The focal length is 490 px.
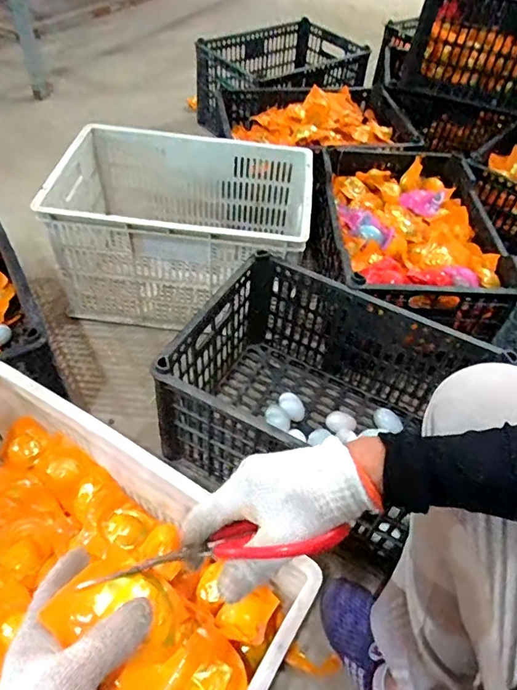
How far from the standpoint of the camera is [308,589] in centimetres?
45.7

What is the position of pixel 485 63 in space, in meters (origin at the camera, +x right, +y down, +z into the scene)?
(0.576, -0.713, 1.246)

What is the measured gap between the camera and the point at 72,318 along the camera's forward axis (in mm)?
1013

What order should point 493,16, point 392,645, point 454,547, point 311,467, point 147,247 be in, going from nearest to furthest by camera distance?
point 311,467 → point 454,547 → point 392,645 → point 147,247 → point 493,16

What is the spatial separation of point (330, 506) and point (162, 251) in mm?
638

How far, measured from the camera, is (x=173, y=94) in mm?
1904

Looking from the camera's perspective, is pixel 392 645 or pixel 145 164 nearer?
pixel 392 645

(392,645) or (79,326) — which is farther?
(79,326)

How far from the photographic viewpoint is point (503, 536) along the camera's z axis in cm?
37.5

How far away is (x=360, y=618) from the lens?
2.094 ft

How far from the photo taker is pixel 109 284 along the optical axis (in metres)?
0.943

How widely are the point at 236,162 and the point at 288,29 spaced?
0.851m

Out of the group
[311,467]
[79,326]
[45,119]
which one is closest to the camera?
[311,467]

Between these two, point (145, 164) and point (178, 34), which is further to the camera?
point (178, 34)

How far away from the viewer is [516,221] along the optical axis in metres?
1.068

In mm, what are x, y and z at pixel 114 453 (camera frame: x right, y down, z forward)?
(-162, 122, 553)

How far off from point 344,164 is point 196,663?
3.135 feet

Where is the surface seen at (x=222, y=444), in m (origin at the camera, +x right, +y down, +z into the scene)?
(-0.052, 0.144, 0.711)

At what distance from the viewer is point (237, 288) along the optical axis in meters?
0.803

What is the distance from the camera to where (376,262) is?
0.887m

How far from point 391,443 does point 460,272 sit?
23.06 inches

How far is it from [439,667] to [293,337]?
1.866ft

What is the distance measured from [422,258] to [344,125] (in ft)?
1.459
